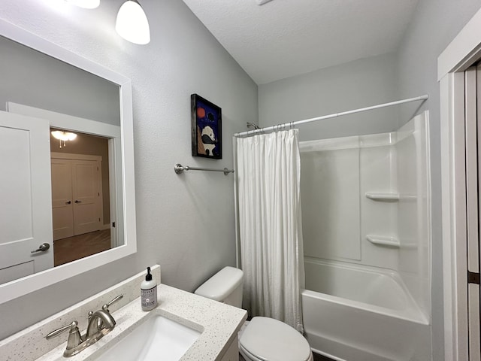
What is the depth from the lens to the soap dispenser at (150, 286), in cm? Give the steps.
Edge pixels: (148, 266), (149, 311)
Real size parallel to the image plane ≈ 19.2 cm
Size in the image = √((149 - 148)² + (311 - 266)²) = 45 px
Focal length ≈ 180 px
Distance = focal length × real size / size in the image = 180 × 19.2 / 45 = 76.8 cm
